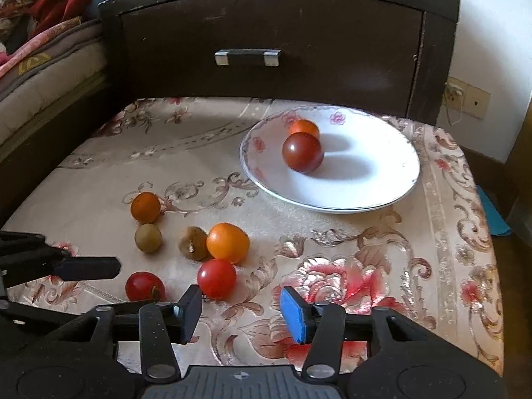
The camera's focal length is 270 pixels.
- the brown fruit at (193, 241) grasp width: 0.023 m.
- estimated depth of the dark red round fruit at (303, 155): 0.248 m.
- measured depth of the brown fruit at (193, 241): 0.218 m.
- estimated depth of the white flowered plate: 0.267 m.
